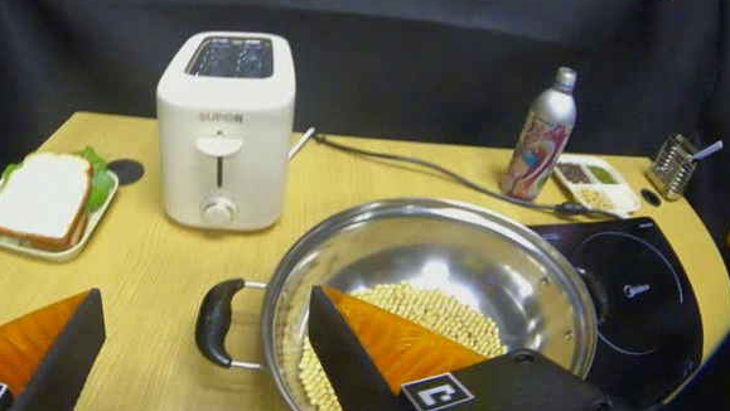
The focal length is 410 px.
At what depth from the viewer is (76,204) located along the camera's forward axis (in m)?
0.277

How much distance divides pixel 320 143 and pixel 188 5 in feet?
0.953

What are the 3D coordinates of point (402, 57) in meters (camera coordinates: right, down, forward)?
(0.072, -0.257, 0.604)

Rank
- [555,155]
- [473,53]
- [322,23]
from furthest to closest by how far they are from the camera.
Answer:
1. [473,53]
2. [322,23]
3. [555,155]

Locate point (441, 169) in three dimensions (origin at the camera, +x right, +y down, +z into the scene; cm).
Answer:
(10.1, -4.8, 51.6)

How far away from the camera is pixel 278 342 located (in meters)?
0.228

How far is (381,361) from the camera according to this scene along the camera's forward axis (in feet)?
0.367

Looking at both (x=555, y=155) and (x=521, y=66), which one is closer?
(x=555, y=155)

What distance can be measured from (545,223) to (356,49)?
0.394m

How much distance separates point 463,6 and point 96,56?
58.5cm

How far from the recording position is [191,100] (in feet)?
0.854

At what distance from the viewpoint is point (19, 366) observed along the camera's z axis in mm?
71

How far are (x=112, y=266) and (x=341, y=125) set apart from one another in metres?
0.463

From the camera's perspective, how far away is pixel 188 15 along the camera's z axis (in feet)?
1.519

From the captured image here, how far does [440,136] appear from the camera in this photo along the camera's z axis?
72.1 cm

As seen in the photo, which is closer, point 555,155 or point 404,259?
point 404,259

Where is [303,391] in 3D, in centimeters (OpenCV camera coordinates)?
(-2.8, 14.1, 24.2)

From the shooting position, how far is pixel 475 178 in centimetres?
52.6

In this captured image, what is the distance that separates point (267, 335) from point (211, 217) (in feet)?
0.500

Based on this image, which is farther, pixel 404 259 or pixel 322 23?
pixel 322 23

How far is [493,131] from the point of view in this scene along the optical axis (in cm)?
73.8

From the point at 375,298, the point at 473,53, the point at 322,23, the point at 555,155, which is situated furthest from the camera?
the point at 473,53

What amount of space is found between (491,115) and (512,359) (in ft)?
2.221
